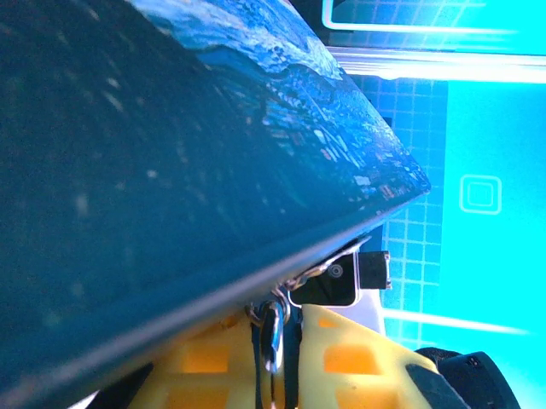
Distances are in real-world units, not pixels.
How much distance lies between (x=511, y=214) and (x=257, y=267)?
0.725 m

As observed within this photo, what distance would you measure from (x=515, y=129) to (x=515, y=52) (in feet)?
0.484

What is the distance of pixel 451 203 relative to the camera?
639 mm

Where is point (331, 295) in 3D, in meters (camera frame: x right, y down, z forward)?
(0.035, 0.055, 0.200)

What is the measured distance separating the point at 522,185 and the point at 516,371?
33.9cm

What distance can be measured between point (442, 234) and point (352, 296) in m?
0.515

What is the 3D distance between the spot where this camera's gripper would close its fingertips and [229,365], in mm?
31

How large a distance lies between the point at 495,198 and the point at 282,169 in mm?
690

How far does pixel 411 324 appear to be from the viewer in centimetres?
61.2

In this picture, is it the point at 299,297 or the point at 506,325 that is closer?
the point at 299,297

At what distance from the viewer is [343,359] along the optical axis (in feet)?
0.230

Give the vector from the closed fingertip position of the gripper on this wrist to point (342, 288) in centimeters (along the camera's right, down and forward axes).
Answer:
(4.0, 1.6, 10.6)

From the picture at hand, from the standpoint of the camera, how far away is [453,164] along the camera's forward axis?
2.134ft

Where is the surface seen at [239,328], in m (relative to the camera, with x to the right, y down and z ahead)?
(-0.008, 0.029, 0.077)

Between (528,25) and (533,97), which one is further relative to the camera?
(533,97)

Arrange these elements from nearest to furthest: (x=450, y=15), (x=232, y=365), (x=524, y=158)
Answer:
1. (x=232, y=365)
2. (x=450, y=15)
3. (x=524, y=158)

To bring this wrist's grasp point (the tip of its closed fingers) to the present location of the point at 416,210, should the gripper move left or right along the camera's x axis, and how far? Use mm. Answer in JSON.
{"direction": "right", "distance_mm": 279}

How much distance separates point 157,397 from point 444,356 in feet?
0.818

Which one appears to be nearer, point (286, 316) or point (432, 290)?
point (286, 316)

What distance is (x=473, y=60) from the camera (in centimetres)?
64.6

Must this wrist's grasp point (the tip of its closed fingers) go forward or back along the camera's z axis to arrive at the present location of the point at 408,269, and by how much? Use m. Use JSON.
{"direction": "forward", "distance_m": 0.536}

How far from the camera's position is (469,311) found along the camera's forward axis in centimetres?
60.4

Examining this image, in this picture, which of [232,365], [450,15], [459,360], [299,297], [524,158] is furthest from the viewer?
[524,158]

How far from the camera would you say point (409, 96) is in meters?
0.681

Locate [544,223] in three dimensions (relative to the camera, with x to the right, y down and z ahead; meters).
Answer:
(0.507, 0.037, 0.612)

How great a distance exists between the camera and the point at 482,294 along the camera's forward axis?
1.988 ft

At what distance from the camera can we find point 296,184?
0.087 metres
